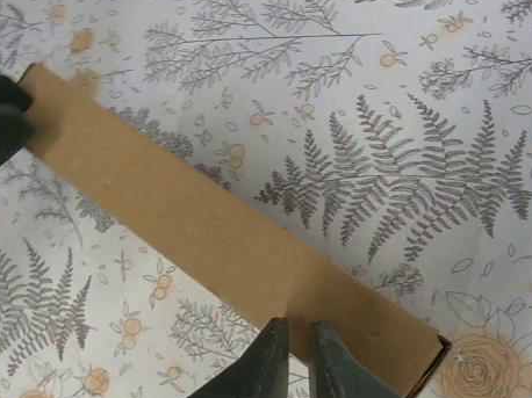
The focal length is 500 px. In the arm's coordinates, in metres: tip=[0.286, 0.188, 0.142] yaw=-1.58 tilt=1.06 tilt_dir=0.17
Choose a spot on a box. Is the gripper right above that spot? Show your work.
Box: at (250, 261)
Where the gripper would land: (303, 332)
Offset right in the picture ≈ -0.018 m
Offset up in the picture ≈ 0.023 m
Picture right, in the arm's axes = (cos(yaw), sin(yaw)) = (cos(-1.58), sin(-1.58)) = (-0.009, -1.000)
Picture up, in the arm's axes = (-sin(yaw), cos(yaw)) = (1.000, -0.009)
Move = offset right × picture right + offset up × picture up = -0.018 × (-0.009, -1.000) + 0.023 × (1.000, -0.009) = (0.023, 0.018) m
Goal = tip + move = (0.286, 0.188) + (0.023, 0.018) = (0.309, 0.206) m
Distance to move = √(0.023² + 0.018²) = 0.029 m
Lined up (within 0.02 m)? 0.029 ≥ 0.02, so no
